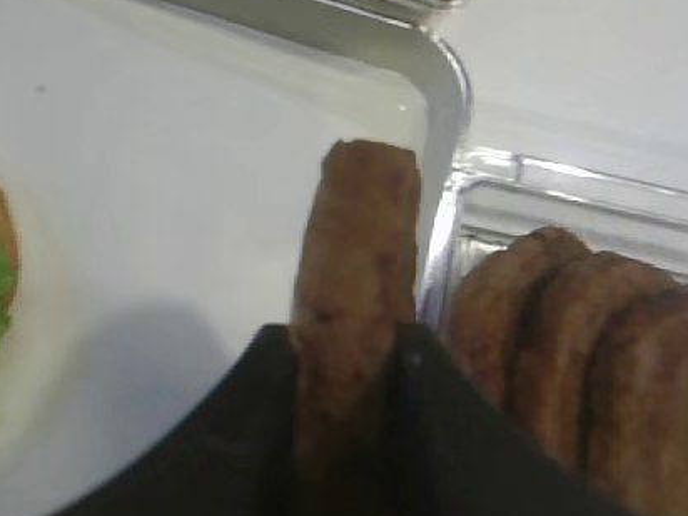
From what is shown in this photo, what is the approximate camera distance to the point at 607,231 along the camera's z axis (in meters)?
0.303

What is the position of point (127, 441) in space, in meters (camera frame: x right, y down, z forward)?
(-0.074, 0.062, 0.283)

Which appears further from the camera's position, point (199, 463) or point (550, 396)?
point (550, 396)

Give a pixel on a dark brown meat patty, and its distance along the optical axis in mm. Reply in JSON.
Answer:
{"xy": [359, 219], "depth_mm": 115}

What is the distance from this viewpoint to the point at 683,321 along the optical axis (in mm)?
248

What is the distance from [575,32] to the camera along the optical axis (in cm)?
31.4

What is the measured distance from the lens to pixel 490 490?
0.243 ft

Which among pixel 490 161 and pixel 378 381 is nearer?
pixel 378 381

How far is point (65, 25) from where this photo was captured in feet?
0.977

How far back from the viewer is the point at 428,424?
0.088 meters

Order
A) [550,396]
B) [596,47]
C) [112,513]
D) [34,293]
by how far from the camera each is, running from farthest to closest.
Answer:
[596,47]
[34,293]
[550,396]
[112,513]

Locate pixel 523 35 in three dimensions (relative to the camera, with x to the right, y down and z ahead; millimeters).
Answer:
(69, -86, 312)

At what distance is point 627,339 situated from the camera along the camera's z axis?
0.788 ft

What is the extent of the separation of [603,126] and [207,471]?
0.268m

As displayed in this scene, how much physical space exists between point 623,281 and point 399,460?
168 mm

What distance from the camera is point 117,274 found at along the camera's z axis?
0.289 m

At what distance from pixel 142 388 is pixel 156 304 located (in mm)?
29
